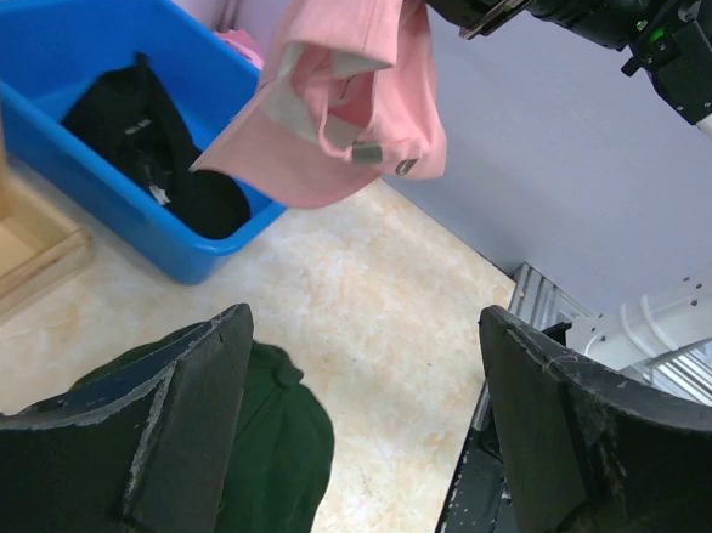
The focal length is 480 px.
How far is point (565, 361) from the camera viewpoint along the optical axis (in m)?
0.10

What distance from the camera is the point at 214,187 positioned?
25.21 inches

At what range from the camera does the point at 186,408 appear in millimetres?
98

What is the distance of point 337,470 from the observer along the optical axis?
1.719 ft

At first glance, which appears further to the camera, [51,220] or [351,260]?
[351,260]

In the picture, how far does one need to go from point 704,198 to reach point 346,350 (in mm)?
592

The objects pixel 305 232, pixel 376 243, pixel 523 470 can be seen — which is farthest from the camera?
pixel 376 243

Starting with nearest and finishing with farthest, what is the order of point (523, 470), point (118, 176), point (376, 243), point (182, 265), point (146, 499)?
point (146, 499) < point (523, 470) < point (118, 176) < point (182, 265) < point (376, 243)

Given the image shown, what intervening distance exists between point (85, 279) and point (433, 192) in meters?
0.61

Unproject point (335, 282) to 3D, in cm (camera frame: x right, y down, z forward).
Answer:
(-2.9, 2.2, 67.8)

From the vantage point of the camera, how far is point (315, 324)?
0.62m

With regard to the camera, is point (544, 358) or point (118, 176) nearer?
point (544, 358)

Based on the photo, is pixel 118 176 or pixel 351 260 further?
pixel 351 260

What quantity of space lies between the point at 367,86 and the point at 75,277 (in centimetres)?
40.0

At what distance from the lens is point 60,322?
19.06 inches

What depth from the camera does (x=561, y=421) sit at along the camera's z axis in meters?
0.09

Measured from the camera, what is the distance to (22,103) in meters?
0.46

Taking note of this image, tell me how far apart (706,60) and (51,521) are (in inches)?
16.03

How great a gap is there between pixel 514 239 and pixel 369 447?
0.51 meters

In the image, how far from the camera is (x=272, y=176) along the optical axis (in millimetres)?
373

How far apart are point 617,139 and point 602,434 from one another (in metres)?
0.77

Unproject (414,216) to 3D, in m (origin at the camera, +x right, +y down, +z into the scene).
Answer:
(0.105, -0.089, 0.849)

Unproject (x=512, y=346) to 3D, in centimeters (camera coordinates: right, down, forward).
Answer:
(3.8, 2.0, 11.5)
